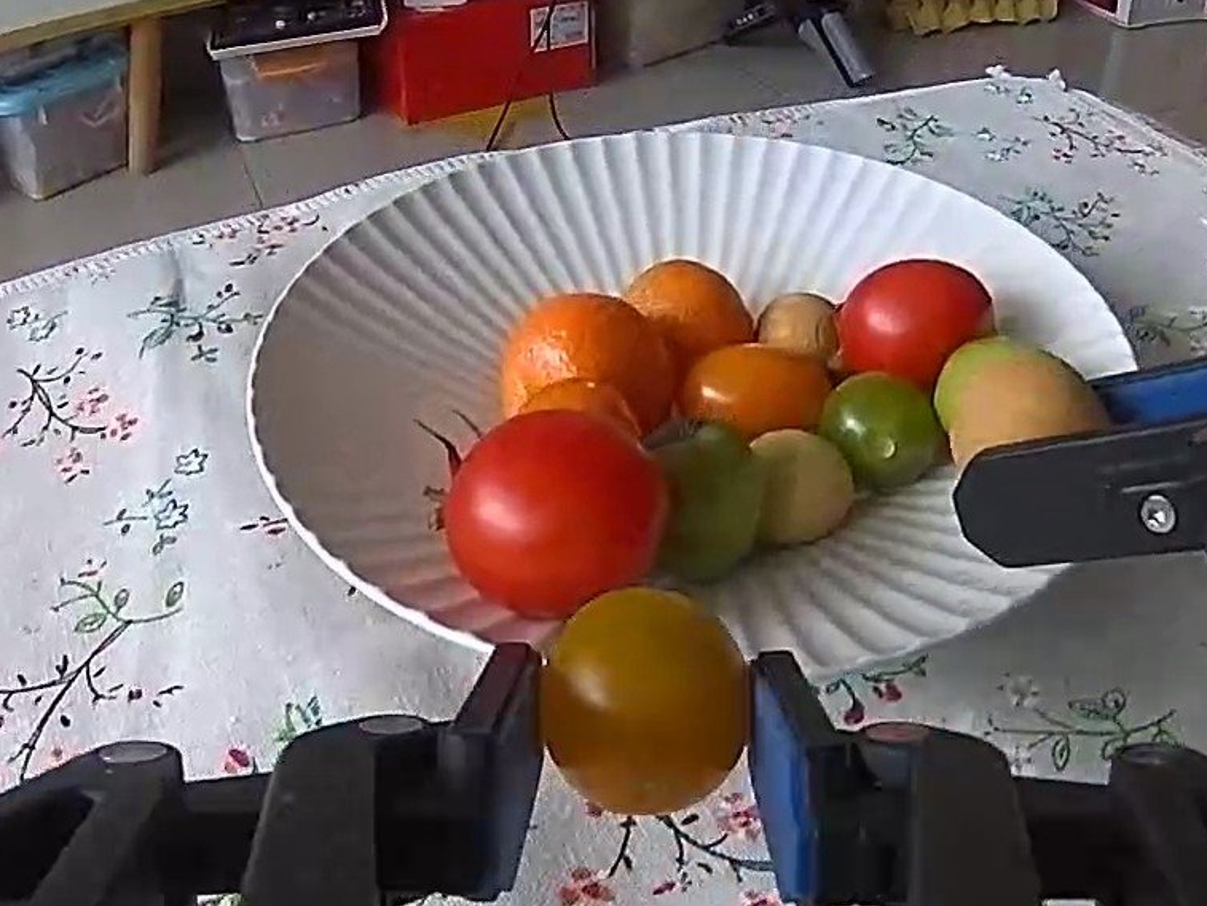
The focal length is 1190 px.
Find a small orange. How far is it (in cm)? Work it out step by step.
Position in the image: (576, 330)
Edges: (504, 348), (673, 369)
Size in the image = √((673 − 504)² + (369 − 348)²) = 170 px
Real size ≈ 4.0 cm
Distance = focal length × real size ÷ size in the image = 1190 × 4.0 ÷ 170 = 28.0 cm
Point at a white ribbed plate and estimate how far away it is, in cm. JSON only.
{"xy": [372, 359], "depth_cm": 29.4}
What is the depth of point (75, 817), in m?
0.086
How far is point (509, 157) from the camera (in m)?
0.351
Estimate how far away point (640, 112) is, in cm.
126.9
